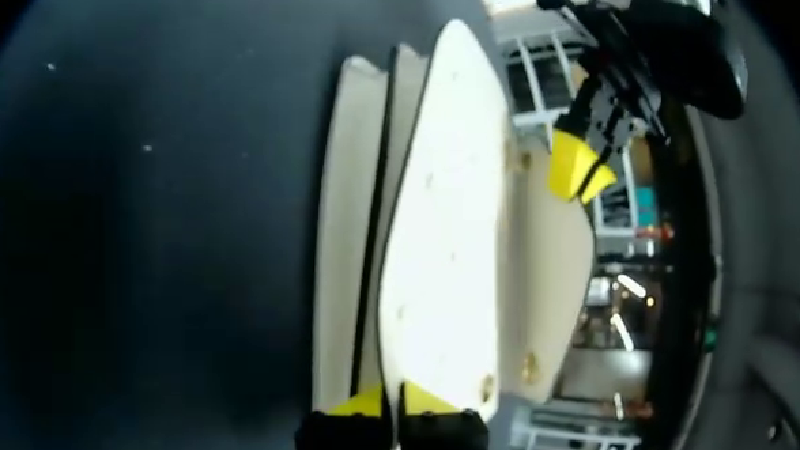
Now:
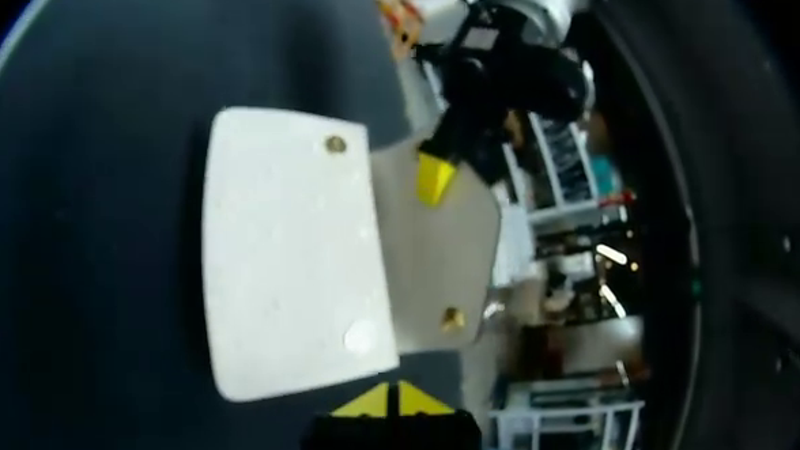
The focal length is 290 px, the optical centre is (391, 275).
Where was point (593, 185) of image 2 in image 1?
[634, 214]
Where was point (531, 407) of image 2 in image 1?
[530, 423]
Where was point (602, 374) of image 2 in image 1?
[602, 404]
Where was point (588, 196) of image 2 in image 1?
[627, 224]
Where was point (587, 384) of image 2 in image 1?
[587, 410]
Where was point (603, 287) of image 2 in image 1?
[615, 316]
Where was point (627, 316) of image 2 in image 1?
[635, 350]
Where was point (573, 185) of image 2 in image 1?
[614, 210]
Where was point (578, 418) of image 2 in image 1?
[573, 442]
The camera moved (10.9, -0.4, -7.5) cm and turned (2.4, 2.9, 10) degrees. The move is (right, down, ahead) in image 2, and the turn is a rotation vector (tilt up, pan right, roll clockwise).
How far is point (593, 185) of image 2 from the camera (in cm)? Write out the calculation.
In image 1: (634, 214)
Lens distortion: too large to triangulate
Depth: about 203.7 cm
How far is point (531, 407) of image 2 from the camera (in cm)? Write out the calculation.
In image 1: (530, 423)
Lens distortion: too large to triangulate
Depth: about 273.1 cm
